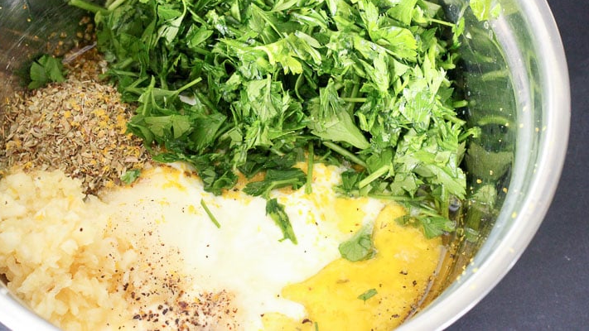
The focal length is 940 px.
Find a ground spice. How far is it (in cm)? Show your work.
Location: (71, 127)
Edge pixels: (3, 124), (141, 141)
Apparent size = sqrt((141 - 3)^2 + (141 - 124)^2) = 139 px
Real size: about 4.8 cm
Distance = focal length * real size / apparent size = 940 * 4.8 / 139 = 32.5 cm
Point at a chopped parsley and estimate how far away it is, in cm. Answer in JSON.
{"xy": [288, 67], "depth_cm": 31.4}
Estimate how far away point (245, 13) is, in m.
0.32
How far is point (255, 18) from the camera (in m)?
0.32
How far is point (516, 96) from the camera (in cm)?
30.2
